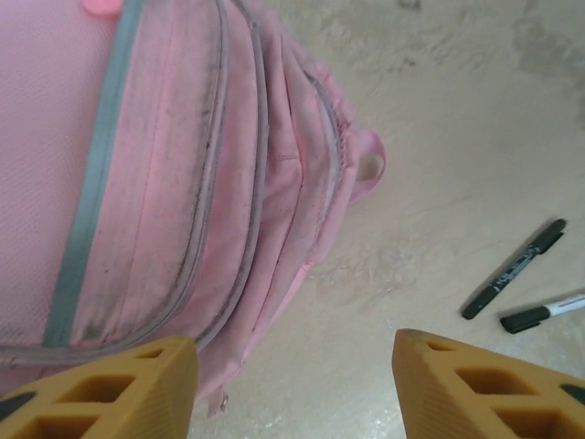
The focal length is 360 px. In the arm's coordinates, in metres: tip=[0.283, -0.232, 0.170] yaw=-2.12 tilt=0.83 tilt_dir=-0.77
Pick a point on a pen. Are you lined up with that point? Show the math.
Pen: at (523, 320)
Going straight down, the gripper lands at: (247, 346)
Error right in the picture ≈ 0.222 m
Error up in the picture ≈ 0.021 m
Picture right, in the arm's axes = (cos(yaw), sin(yaw)) = (cos(-2.12), sin(-2.12)) = (-0.522, -0.853)
Picture up, in the arm's axes = (-sin(yaw), cos(yaw)) = (0.853, -0.522)
Move = error right × picture right + error up × picture up = 0.222 × (-0.522, -0.853) + 0.021 × (0.853, -0.522) = (-0.098, -0.200) m
New position = tip + move = (0.283, -0.232) + (-0.098, -0.200) = (0.185, -0.432) m
Distance to move = √((-0.098)² + (-0.200)²) = 0.223 m
Lined up (within 0.02 m)? 0.223 ≥ 0.02, so no
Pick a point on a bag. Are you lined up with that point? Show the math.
Bag: at (181, 148)
Going straight down, the gripper lands at: (247, 346)
Error right in the picture ≈ -0.041 m
Error up in the picture ≈ 0.091 m
Picture right, in the arm's axes = (cos(yaw), sin(yaw)) = (cos(-2.12), sin(-2.12)) = (-0.522, -0.853)
Picture up, in the arm's axes = (-sin(yaw), cos(yaw)) = (0.853, -0.522)
Move = error right × picture right + error up × picture up = -0.041 × (-0.522, -0.853) + 0.091 × (0.853, -0.522) = (0.099, -0.013) m
New position = tip + move = (0.283, -0.232) + (0.099, -0.013) = (0.382, -0.245) m
Distance to move = √(0.099² + (-0.013)²) = 0.100 m
Lined up (within 0.02 m)? 0.100 ≥ 0.02, so no
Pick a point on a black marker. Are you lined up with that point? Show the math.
Black marker: at (551, 235)
Going straight down, the gripper lands at: (247, 346)
Error right in the picture ≈ 0.266 m
Error up in the picture ≈ 0.092 m
Picture right, in the arm's axes = (cos(yaw), sin(yaw)) = (cos(-2.12), sin(-2.12)) = (-0.522, -0.853)
Picture up, in the arm's axes = (-sin(yaw), cos(yaw)) = (0.853, -0.522)
Move = error right × picture right + error up × picture up = 0.266 × (-0.522, -0.853) + 0.092 × (0.853, -0.522) = (-0.060, -0.275) m
New position = tip + move = (0.283, -0.232) + (-0.060, -0.275) = (0.223, -0.507) m
Distance to move = √((-0.060)² + (-0.275)²) = 0.281 m
Lined up (within 0.02 m)? 0.281 ≥ 0.02, so no
